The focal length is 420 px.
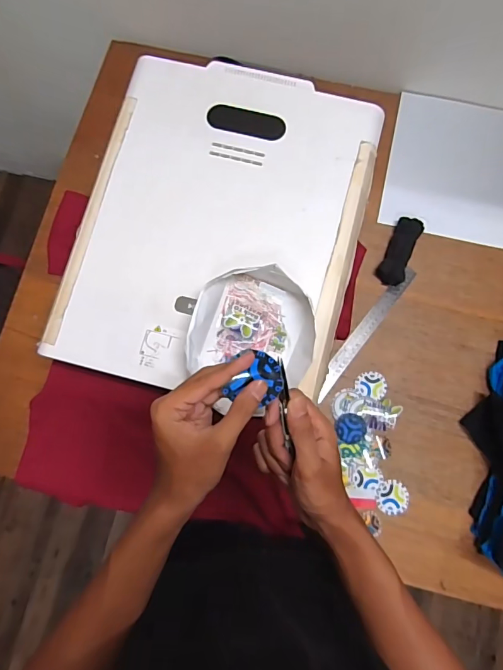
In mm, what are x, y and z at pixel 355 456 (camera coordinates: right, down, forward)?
(178, 209, 715)

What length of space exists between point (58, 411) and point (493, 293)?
0.797 meters

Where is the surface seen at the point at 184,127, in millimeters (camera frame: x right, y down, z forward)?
(-104, -323, 651)

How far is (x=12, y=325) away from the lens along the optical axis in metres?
0.752

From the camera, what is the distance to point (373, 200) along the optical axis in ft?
2.628

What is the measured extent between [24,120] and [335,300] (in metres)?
1.780

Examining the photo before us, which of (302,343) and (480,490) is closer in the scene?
(302,343)

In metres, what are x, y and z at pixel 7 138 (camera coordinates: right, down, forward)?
(-1.036, -0.836, 1.765)

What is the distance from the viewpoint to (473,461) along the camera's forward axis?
0.716m

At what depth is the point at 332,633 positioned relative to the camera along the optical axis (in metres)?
0.359

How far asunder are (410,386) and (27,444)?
2.214 feet

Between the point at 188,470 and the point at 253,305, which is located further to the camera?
the point at 253,305

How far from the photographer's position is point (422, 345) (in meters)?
0.759

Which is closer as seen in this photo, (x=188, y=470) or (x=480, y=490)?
(x=188, y=470)

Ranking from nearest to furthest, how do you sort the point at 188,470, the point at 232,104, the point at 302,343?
1. the point at 188,470
2. the point at 302,343
3. the point at 232,104

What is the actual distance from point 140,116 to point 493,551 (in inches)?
33.97

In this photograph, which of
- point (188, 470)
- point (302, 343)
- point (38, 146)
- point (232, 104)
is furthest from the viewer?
point (38, 146)

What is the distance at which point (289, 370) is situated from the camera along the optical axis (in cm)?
56.2

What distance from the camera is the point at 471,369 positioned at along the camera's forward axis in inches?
29.38

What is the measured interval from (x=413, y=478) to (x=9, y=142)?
201.5 centimetres

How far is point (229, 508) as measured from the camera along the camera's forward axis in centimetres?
68.9

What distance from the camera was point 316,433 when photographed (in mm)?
386

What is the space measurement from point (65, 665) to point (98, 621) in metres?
0.036
